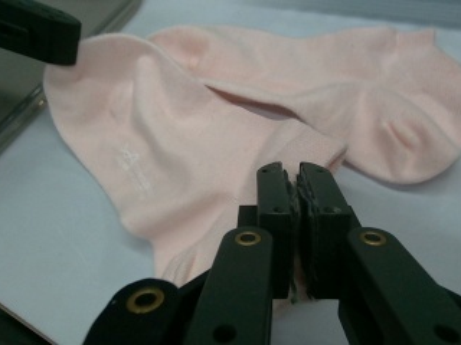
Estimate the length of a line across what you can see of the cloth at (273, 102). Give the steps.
Physical size: about 19.2 cm
Opposite edges: (97, 178), (432, 34)
Size in the image = sqrt((432 - 97)^2 + (178 - 34)^2) = 365 px
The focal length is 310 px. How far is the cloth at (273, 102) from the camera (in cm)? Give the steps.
Depth = focal length * physical size / size in the image = 310 * 19.2 / 365 = 16.3 cm
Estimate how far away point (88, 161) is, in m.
0.166
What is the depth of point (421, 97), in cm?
14.4
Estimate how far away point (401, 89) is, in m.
0.148
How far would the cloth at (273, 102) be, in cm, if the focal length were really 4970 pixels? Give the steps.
Depth = focal length * physical size / size in the image = 4970 * 19.2 / 365 = 261.4 cm
